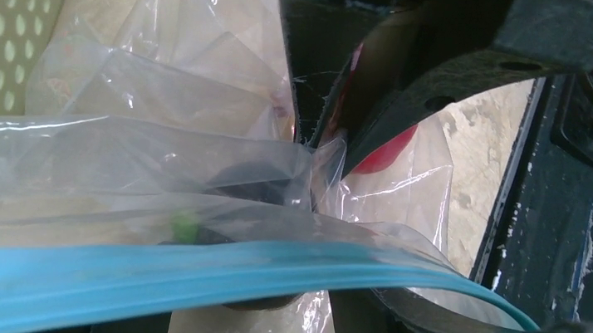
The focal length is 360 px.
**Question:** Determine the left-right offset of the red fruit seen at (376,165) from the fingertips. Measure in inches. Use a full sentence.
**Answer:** The sideways correction needed to align the end effector with the red fruit seen at (376,165) is 2.6 in right.

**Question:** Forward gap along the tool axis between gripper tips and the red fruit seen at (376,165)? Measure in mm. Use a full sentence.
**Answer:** The axial distance from the jaws to the red fruit seen at (376,165) is 59 mm.

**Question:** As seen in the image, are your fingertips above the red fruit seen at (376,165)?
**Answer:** No.

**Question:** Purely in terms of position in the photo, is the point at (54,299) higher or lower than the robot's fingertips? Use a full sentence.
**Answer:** In the photo, the point at (54,299) appears lower than the robot's fingertips.

